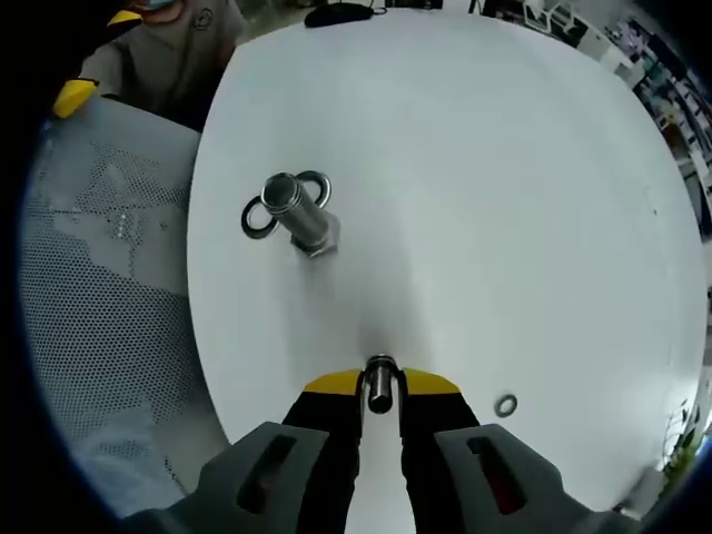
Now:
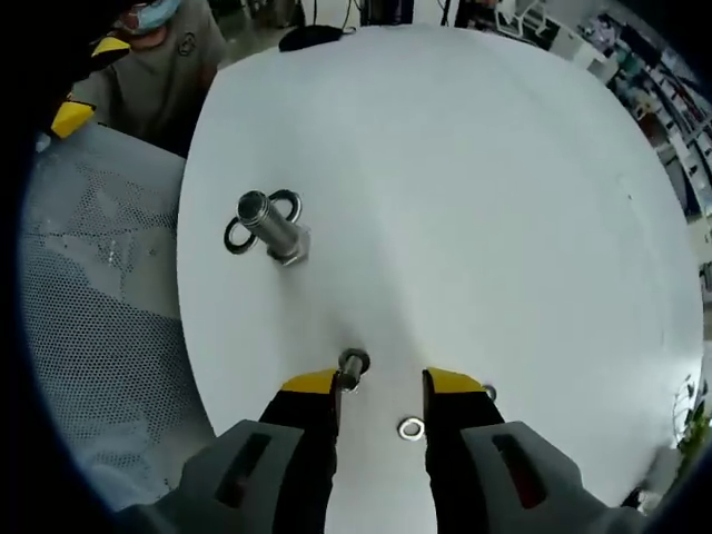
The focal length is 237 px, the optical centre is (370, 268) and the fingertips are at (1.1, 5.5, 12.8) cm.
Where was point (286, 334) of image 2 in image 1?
[307, 330]
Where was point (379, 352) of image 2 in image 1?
[402, 353]
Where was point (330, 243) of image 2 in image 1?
[357, 233]
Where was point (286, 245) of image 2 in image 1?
[315, 235]
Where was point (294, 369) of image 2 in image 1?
[315, 369]
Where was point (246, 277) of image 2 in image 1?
[265, 265]
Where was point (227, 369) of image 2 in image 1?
[239, 362]
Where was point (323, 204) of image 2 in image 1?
[348, 190]
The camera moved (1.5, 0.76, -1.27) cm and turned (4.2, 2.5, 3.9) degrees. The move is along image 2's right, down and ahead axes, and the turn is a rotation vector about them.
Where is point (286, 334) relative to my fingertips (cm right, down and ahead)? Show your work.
In image 1: (307, 330)
Lens distortion: too large to triangulate
Estimated depth: about 15.7 cm
Right of the camera: about -6.0 cm
Down from the camera: about 4.7 cm
Offset = (right, down, depth) - fingertips = (-6.0, 4.7, 15.7) - (1.1, 5.5, 12.8) = (-7.1, -0.8, 2.9) cm
If I closed now, would that point be between the fingertips? no
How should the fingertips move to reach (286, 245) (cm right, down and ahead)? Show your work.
In image 1: (315, 235)
Lens distortion: too large to triangulate
Estimated depth: about 14.3 cm
Right of the camera: about -5.3 cm
Down from the camera: about -1.5 cm
Offset = (right, down, depth) - fingertips = (-5.3, -1.5, 14.3) - (1.1, 5.5, 12.8) = (-6.4, -7.0, 1.5) cm
If I closed now, would that point be between the fingertips? no
